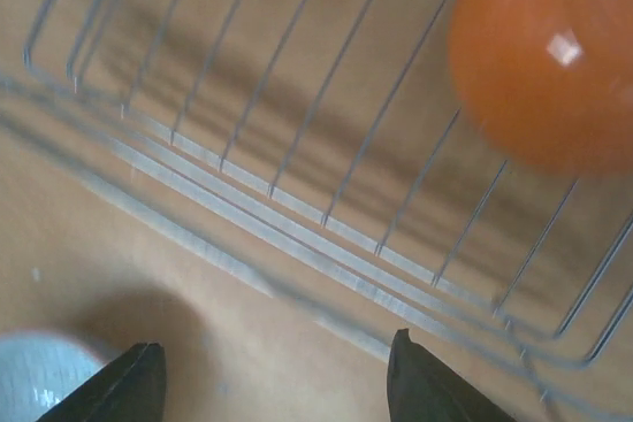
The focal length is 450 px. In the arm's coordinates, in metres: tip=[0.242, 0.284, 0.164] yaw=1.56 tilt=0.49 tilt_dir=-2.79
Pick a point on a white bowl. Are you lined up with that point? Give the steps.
White bowl: pixel (9, 380)
Going straight down, the gripper lands at: (329, 270)
Gap right in the image: about -0.174 m
Gap up in the image: about -0.062 m
Image right, in the arm's axes = (cos(yaw), sin(yaw)) = (cos(1.56), sin(1.56)) = (0.011, 1.000)
Image up, in the arm's axes = (-sin(yaw), cos(yaw)) = (-1.000, 0.011)
Move = gap right * image right + gap up * image up = -0.174 * (0.011, 1.000) + (-0.062) * (-1.000, 0.011) = (0.060, -0.175) m
Goal = tip + move = (0.242, 0.284) + (0.060, -0.175) = (0.302, 0.109) m
Length of the move = sqrt(0.060^2 + (-0.175)^2) = 0.185 m
Lined up (within 0.02 m)? 0.185 >= 0.02, so no
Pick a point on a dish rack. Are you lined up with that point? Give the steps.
Dish rack: pixel (378, 265)
Going straight down, the gripper lands at: (329, 270)
Gap right in the image: about 0.025 m
Gap up in the image: about 0.004 m
Image right, in the arm's axes = (cos(yaw), sin(yaw)) = (cos(1.56), sin(1.56)) = (0.011, 1.000)
Image up, in the arm's axes = (-sin(yaw), cos(yaw)) = (-1.000, 0.011)
Move = gap right * image right + gap up * image up = 0.025 * (0.011, 1.000) + 0.004 * (-1.000, 0.011) = (-0.004, 0.025) m
Goal = tip + move = (0.242, 0.284) + (-0.004, 0.025) = (0.238, 0.309) m
Length of the move = sqrt((-0.004)^2 + 0.025^2) = 0.025 m
Lined up (within 0.02 m)? 0.025 >= 0.02, so no
